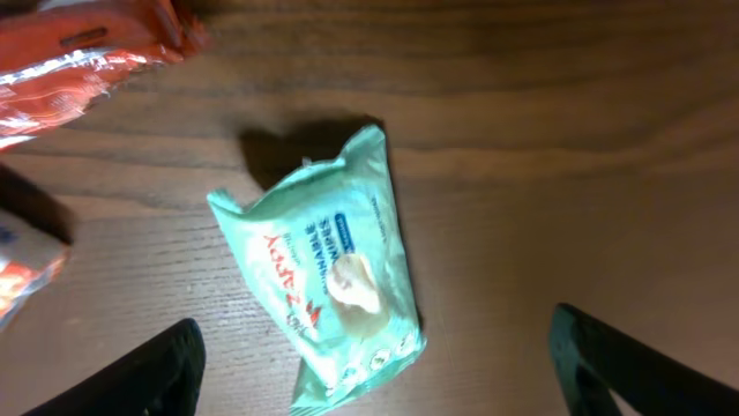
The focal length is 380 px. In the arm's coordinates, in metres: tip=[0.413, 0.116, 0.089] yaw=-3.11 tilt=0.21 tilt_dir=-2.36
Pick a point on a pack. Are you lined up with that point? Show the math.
Pack: at (323, 283)
Where the gripper would land: (344, 254)
Offset right in the picture ≈ -0.008 m
Offset up in the picture ≈ -0.011 m
Picture right, in the arm's axes = (cos(yaw), sin(yaw)) = (cos(-3.11), sin(-3.11)) = (-1.000, -0.032)
Picture up, in the arm's axes = (-sin(yaw), cos(yaw)) = (0.032, -1.000)
Move = offset right × picture right + offset up × picture up = -0.008 × (-1.000, -0.032) + (-0.011) × (0.032, -1.000) = (0.008, 0.011) m
Goal = tip + move = (0.413, 0.116) + (0.008, 0.011) = (0.421, 0.127) m
Length of the move = √(0.008² + 0.011²) = 0.014 m
Lined up (within 0.02 m)? 0.014 < 0.02, so yes
